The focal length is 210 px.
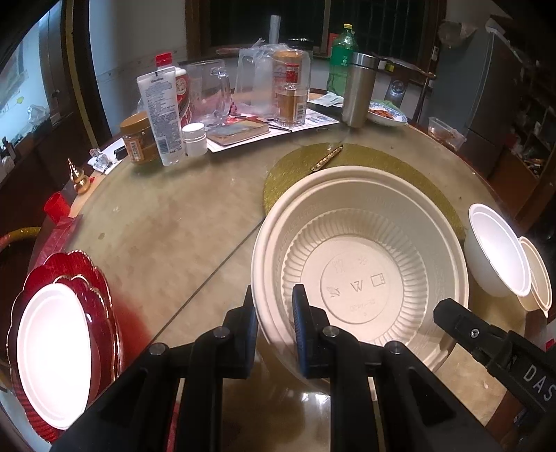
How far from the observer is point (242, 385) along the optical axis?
0.507 ft

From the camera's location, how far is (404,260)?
0.496 feet

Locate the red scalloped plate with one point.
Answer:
(87, 275)

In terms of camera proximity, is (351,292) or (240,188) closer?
(351,292)

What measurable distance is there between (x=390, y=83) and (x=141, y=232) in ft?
5.014

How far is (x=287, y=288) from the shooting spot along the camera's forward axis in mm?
138

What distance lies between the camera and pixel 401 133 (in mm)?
510

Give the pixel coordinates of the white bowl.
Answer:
(493, 254)

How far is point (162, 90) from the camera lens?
0.715 feet

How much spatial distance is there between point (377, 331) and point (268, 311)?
0.311 feet

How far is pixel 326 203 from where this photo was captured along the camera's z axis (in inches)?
5.73

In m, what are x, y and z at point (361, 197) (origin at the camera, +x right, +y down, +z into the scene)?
(0.064, -0.028, 0.149)

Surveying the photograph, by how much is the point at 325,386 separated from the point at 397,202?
0.134 meters

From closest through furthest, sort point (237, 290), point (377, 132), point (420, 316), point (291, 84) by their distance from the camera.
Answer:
1. point (420, 316)
2. point (237, 290)
3. point (291, 84)
4. point (377, 132)

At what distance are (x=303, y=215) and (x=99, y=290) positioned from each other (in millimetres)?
172

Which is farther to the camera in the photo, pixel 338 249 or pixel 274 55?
pixel 274 55

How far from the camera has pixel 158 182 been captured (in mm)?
319

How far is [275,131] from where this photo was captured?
383mm

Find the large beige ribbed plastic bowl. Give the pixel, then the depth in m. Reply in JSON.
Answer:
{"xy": [358, 264], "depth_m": 0.155}

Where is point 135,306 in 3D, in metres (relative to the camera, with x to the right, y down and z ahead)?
(-0.155, 0.079, 0.190)

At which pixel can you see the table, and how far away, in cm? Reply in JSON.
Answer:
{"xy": [167, 223], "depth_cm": 26.5}
